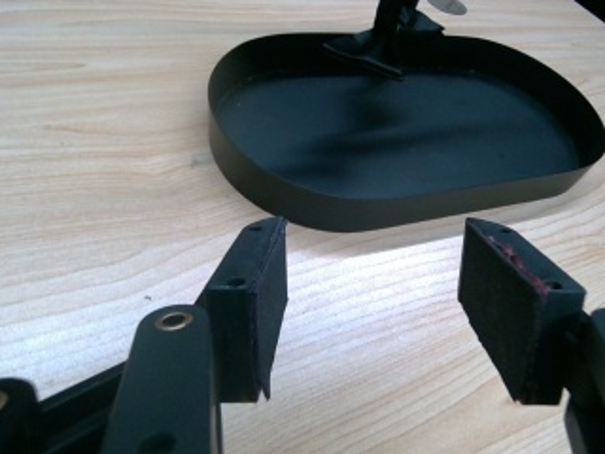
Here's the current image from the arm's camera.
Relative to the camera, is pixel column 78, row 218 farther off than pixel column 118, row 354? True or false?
True.
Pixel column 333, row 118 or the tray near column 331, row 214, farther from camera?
pixel column 333, row 118
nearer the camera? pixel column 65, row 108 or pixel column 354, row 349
pixel column 354, row 349
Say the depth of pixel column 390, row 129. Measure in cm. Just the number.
29.0
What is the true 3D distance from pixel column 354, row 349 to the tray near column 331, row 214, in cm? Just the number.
6.9
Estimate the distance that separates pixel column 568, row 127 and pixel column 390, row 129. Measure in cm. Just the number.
16.8
